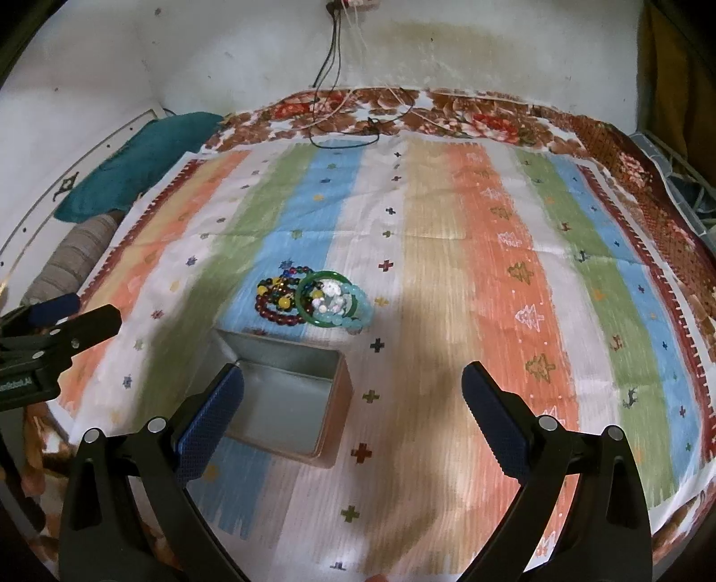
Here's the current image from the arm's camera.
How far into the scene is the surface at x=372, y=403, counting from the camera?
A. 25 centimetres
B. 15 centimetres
A
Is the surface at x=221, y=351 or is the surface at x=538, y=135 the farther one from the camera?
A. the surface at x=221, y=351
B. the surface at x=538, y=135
B
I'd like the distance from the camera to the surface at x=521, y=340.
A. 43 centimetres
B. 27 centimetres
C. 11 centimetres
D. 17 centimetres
B
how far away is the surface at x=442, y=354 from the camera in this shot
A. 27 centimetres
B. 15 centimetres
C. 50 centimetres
A
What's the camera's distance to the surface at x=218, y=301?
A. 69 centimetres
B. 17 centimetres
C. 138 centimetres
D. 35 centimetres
D
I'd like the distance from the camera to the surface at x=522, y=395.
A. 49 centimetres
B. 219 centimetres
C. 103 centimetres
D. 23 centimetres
D
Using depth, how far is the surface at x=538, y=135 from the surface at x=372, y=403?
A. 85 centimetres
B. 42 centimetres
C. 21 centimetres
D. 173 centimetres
A
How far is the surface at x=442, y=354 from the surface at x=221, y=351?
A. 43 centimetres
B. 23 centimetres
B
